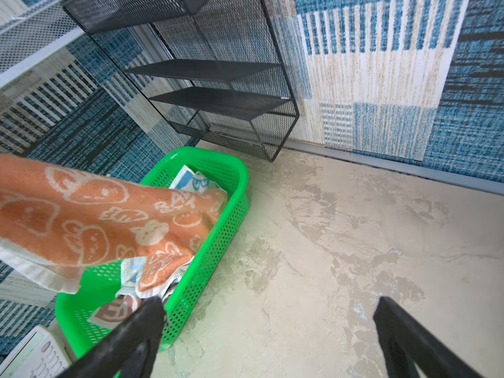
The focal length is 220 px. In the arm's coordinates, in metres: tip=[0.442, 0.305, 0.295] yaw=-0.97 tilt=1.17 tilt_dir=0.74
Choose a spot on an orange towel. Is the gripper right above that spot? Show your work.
Orange towel: pixel (80, 217)
Going straight down, the gripper lands at: (333, 356)
Error right in the picture ≈ -0.251 m
Error up in the picture ≈ 0.122 m
Picture right, in the arm's axes = (cos(yaw), sin(yaw)) = (cos(-0.97), sin(-0.97)) = (0.565, -0.825)
Picture up, in the arm's axes = (-sin(yaw), cos(yaw)) = (0.825, 0.565)
Move = error right × picture right + error up × picture up = -0.251 × (0.565, -0.825) + 0.122 × (0.825, 0.565) = (-0.041, 0.276) m
New position = tip + move = (0.442, 0.305) + (-0.041, 0.276) = (0.401, 0.581) m
Length of the move = √((-0.041)² + 0.276²) = 0.279 m
Lined up (within 0.02 m)? 0.279 ≥ 0.02, so no
